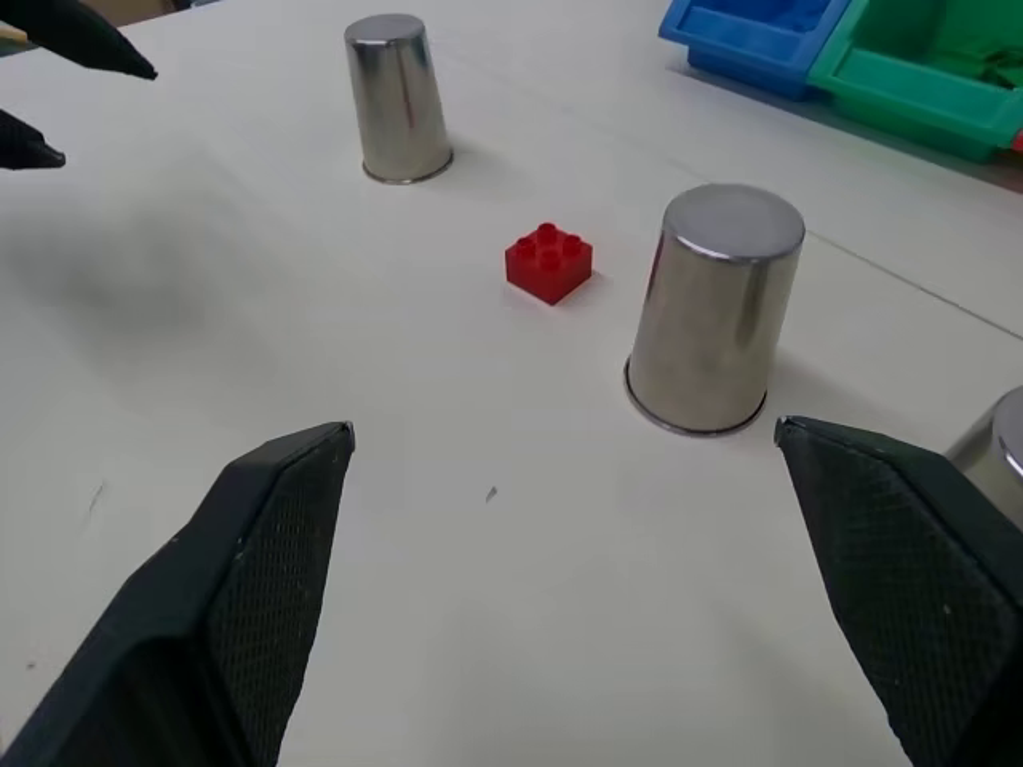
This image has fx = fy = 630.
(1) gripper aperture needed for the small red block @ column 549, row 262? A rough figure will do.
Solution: around 4 cm
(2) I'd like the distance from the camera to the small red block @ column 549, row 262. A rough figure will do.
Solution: around 31 cm
